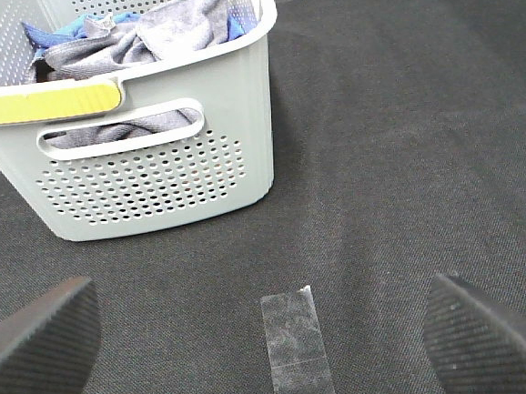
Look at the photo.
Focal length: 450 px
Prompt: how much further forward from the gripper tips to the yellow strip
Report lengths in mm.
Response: around 198 mm

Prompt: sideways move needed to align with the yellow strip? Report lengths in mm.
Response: 125 mm left

